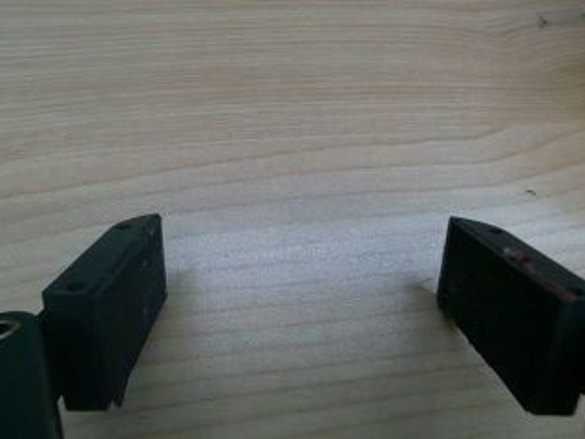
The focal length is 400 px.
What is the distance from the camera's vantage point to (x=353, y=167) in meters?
0.13

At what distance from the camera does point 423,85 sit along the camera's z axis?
0.14 m

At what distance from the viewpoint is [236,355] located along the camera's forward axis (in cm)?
9.6

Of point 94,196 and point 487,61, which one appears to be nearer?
point 94,196

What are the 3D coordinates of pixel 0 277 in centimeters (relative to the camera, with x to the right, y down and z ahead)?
(-7.8, 1.5, 10.0)

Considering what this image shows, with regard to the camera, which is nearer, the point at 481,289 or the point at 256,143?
the point at 481,289

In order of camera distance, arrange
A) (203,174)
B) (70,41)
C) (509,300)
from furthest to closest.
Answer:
1. (70,41)
2. (203,174)
3. (509,300)

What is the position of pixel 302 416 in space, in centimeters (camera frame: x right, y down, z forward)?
(0.2, 4.5, 9.1)

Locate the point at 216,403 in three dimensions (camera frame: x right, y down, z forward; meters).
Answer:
(-0.018, 0.043, 0.090)

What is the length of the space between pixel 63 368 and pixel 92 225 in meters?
0.06

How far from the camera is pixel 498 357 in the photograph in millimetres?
77

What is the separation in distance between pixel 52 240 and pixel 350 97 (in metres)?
0.10

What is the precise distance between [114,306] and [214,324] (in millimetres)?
38

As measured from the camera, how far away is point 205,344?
0.317ft

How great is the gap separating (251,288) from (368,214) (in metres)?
0.04

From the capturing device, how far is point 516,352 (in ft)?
0.24

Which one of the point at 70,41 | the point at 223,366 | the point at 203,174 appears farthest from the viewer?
the point at 70,41

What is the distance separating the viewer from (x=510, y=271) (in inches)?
2.86

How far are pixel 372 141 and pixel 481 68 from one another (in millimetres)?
57

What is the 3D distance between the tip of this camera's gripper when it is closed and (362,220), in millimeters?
20

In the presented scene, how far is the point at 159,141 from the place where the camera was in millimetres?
125

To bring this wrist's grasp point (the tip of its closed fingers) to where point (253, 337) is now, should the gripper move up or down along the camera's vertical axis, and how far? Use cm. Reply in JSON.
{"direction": "down", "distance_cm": 2.2}

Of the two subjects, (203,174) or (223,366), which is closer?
(223,366)

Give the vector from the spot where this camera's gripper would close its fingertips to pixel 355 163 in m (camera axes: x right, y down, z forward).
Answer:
(0.018, -0.025, 0.012)

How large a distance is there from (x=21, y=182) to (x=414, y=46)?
146 mm

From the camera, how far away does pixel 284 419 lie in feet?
0.29

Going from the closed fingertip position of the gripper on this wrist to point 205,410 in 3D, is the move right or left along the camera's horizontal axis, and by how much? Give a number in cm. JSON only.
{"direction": "left", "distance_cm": 2.2}
